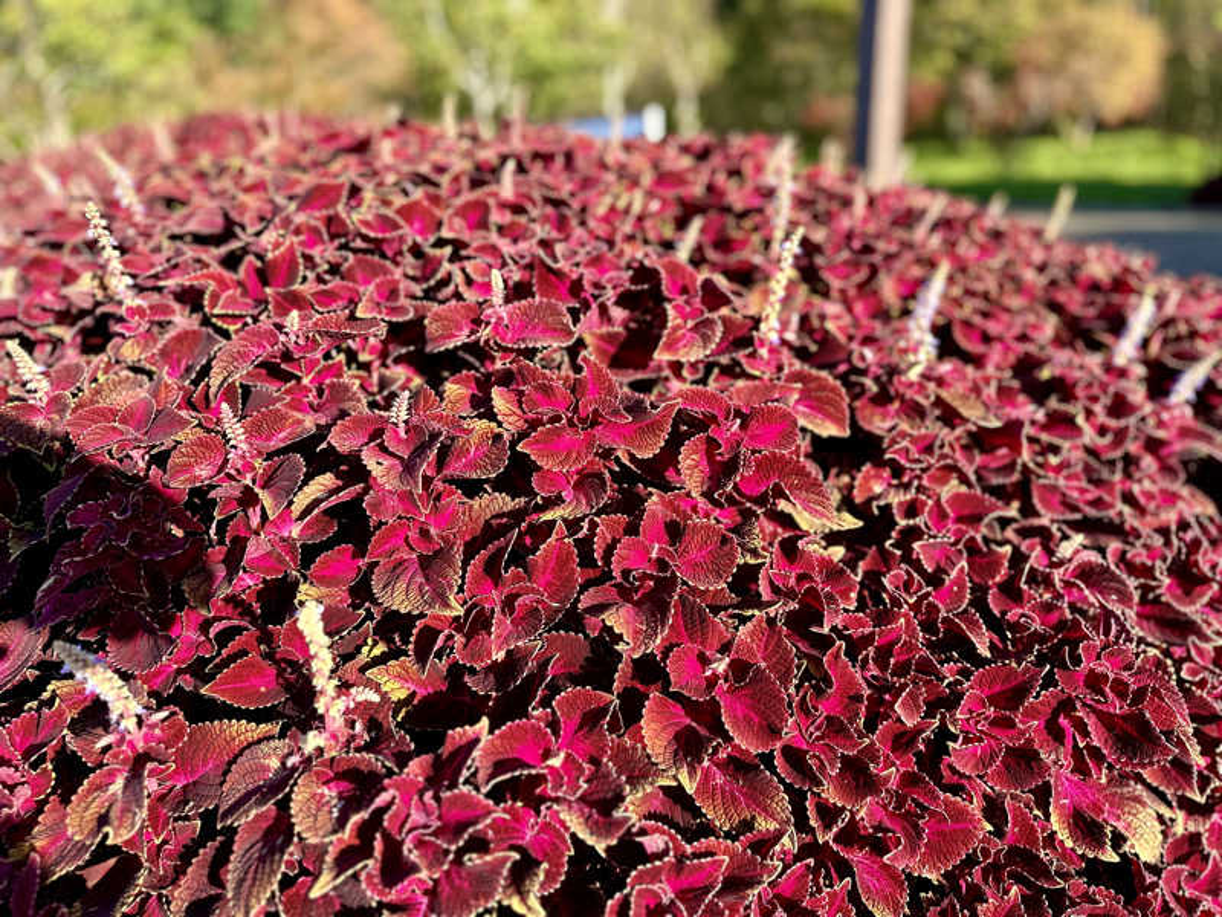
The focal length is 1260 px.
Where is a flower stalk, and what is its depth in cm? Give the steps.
Location: (781, 286)
Opposite edges: (767, 341), (799, 226)
Size in pixels = sqrt((799 - 767)**2 + (341 - 226)**2) = 119 px
True size ~ 8.5 cm
Depth = focal length * true size / size in pixels = 1260 * 8.5 / 119 = 90.0 cm
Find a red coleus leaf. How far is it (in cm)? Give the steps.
Location: (741, 793)
Opposite edges: (695, 777), (792, 815)
Size in pixels = sqrt((792 - 695)**2 + (815 - 777)**2) = 104 px
True size ~ 6.2 cm
Depth = focal length * true size / size in pixels = 1260 * 6.2 / 104 = 75.1 cm
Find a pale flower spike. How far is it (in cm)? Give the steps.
Location: (326, 680)
Opposite edges: (310, 599), (338, 743)
Size in pixels = sqrt((338 - 310)**2 + (743 - 599)**2) = 147 px
True size ~ 8.3 cm
Depth = focal length * true size / size in pixels = 1260 * 8.3 / 147 = 71.1 cm
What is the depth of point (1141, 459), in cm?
109.8
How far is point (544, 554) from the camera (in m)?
0.80
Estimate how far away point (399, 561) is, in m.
0.79
